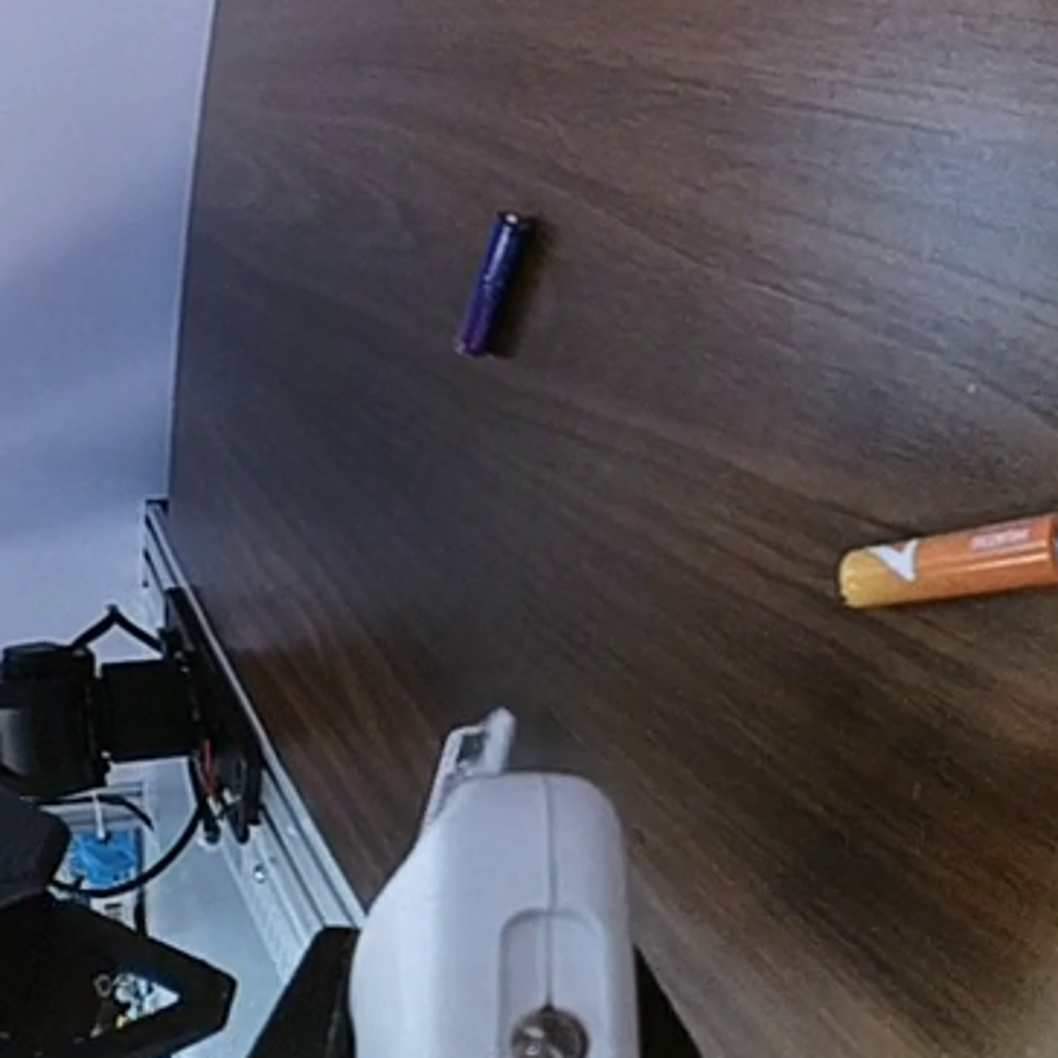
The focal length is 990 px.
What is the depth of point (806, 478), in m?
0.181
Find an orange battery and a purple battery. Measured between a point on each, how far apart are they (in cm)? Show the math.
Orange battery: at (1015, 553), depth ≈ 13.2 cm
Purple battery: at (513, 231), depth ≈ 26.2 cm
Offset across the image ≈ 10.1 cm
Depth offset = 26.2 - 13.2 = 13.0 cm
Total distance = √(offset across the image² + depth offset²) = √(10.1² + 13.0²) = 16.5 cm
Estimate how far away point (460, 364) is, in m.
0.303
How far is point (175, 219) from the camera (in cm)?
68.2
